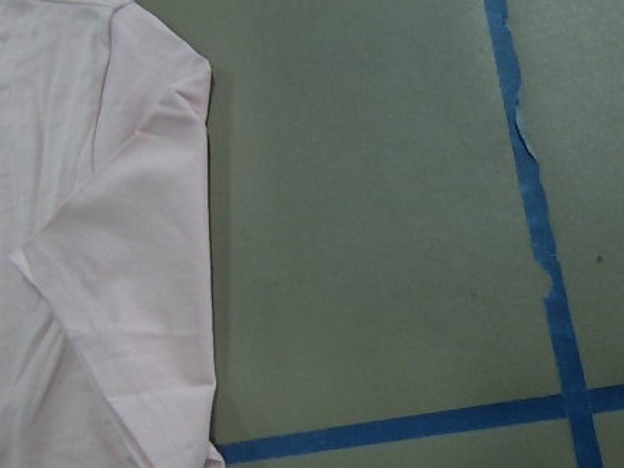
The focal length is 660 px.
Question: In this picture, how far from the camera is the spot at (x=79, y=49)? Use a full sentence.
Answer: The distance between the lens and the spot at (x=79, y=49) is 39.6cm.

Question: Less than 13cm from the camera: is that where the spot at (x=322, y=264) is? Reply YES or NO.
Answer: NO

Question: Next, the distance between the spot at (x=181, y=451) and the spot at (x=26, y=148). Use a full sentence.
Answer: Taking depth into account, the spot at (x=181, y=451) and the spot at (x=26, y=148) are 20.1cm apart.

Question: What distance separates the spot at (x=209, y=182) from the camera? Use a full sentence.
Answer: The camera depth at the spot at (x=209, y=182) is 34.9cm.

Question: Which of the two, the spot at (x=26, y=148) or the spot at (x=405, y=461), is further from the camera? Use a full sentence.
Answer: Given the spot at (x=26, y=148) and the spot at (x=405, y=461), the farther one from the lens is the spot at (x=26, y=148).

